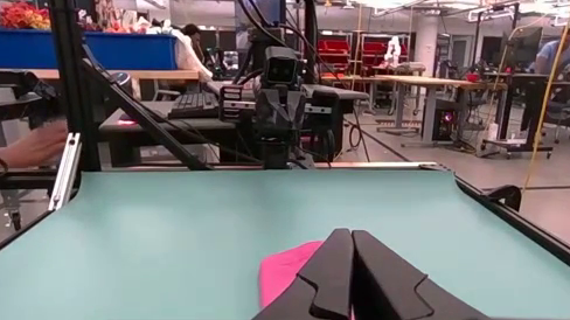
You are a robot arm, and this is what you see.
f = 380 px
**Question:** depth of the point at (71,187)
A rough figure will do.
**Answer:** 68 cm

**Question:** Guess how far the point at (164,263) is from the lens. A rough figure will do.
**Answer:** 45 cm

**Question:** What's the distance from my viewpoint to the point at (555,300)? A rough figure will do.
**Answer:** 38 cm

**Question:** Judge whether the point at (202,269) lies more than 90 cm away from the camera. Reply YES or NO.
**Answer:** NO

